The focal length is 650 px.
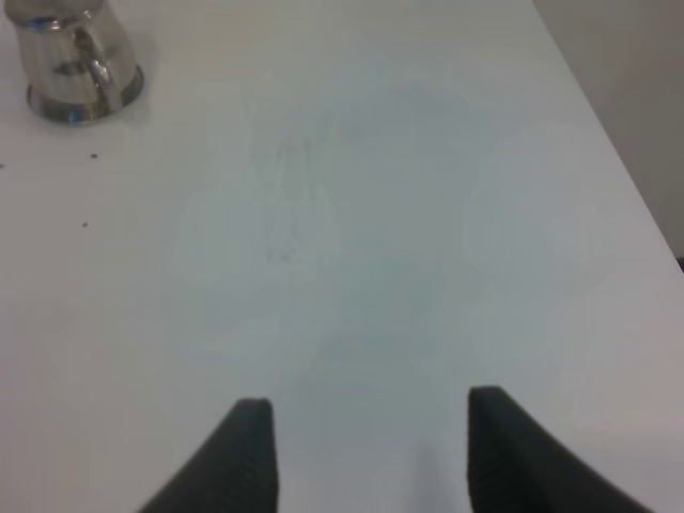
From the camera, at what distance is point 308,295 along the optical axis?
0.36 m

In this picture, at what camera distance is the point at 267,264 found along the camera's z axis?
0.38m

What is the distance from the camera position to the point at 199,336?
0.35 m

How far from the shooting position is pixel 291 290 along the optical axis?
36.7 cm

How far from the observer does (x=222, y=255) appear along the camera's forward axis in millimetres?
381

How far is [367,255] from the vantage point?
15.13 inches

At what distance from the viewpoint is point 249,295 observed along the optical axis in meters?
0.36
